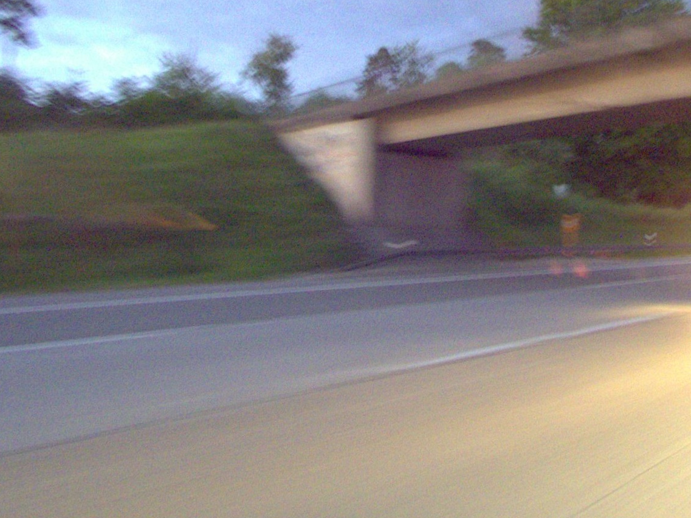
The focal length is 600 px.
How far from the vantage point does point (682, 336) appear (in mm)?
8327

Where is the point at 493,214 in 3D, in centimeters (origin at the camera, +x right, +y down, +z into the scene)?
(758, -224, 3053)

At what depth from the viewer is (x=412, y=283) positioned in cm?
1685

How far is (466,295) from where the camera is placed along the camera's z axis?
13.6 metres

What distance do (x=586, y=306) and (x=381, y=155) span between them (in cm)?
1381

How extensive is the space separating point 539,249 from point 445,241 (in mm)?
4756

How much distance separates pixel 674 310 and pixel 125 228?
50.8 ft

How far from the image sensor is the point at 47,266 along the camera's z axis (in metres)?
16.6

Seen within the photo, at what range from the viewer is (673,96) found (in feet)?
51.0

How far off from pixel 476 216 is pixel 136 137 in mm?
15933

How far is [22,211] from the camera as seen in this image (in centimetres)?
1799

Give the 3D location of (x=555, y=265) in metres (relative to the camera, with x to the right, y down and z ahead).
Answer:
(9.06, 0.26, 25.62)

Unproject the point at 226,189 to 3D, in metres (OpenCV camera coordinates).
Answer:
(-4.39, -2.49, 22.54)

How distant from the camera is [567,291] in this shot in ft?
47.3

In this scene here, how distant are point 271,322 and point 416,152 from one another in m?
18.9

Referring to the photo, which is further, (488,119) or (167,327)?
(488,119)

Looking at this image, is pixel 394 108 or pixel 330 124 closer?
pixel 394 108

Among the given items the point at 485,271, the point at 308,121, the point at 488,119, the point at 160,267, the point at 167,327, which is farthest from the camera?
the point at 308,121

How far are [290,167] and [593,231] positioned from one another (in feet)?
71.1

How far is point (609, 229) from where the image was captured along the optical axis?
1518 inches

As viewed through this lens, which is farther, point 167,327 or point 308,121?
point 308,121

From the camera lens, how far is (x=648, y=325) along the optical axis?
9.31 m

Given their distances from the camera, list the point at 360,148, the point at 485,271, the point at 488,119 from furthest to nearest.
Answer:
the point at 360,148
the point at 485,271
the point at 488,119
